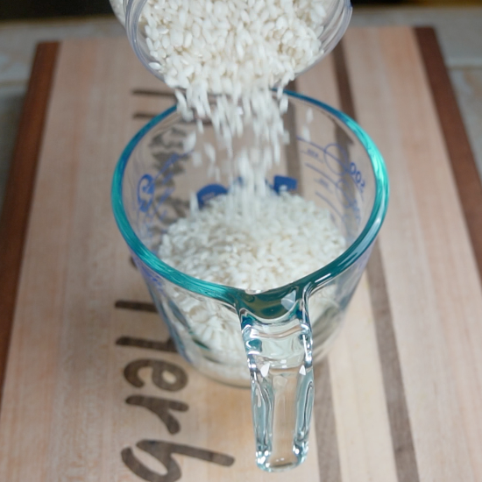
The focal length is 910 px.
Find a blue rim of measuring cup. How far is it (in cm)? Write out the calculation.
Pixel: (272, 293)
Opposite edges: (122, 232), (387, 203)
Apparent span = sqrt((387 - 122)^2 + (232 - 203)^2) = 267 px
True span ≈ 11.2 cm
Depth = focal length * true span / apparent span = 910 * 11.2 / 267 = 38.2 cm
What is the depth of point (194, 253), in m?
0.426
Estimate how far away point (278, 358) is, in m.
0.346
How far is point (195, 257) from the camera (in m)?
0.420
